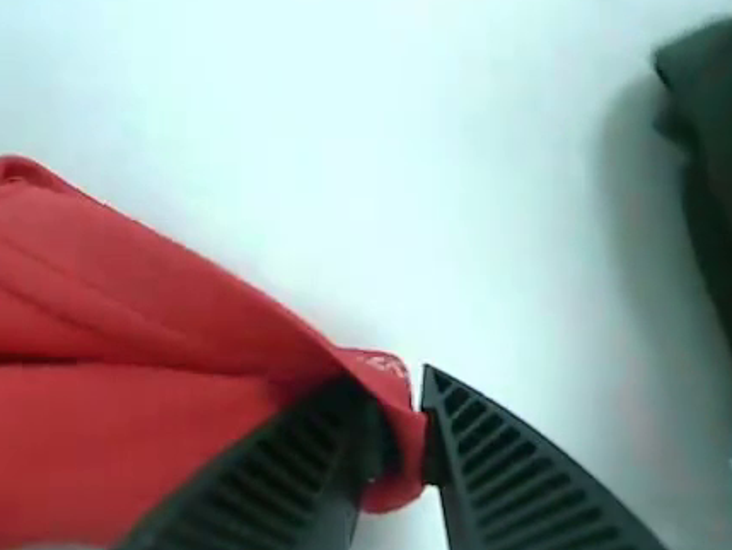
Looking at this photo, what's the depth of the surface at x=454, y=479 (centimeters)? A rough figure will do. 10 cm.
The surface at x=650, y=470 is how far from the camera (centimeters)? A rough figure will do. 13 cm.
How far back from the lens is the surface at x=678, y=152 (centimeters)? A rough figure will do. 14 cm.
